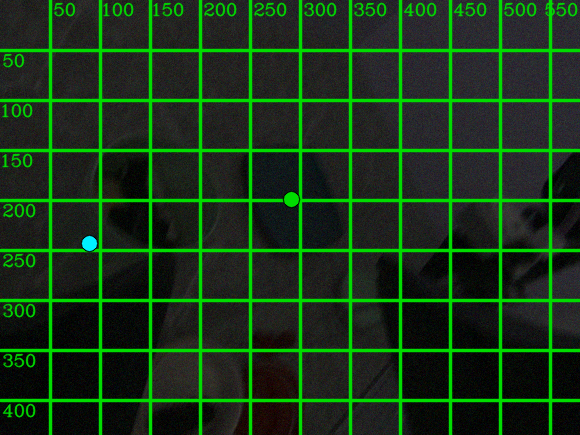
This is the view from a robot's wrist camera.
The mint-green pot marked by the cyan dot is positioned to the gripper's left.
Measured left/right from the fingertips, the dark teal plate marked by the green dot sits 7 millimeters right.
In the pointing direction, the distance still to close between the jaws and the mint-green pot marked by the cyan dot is 83 millimeters.
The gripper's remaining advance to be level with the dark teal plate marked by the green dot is 321 millimeters.
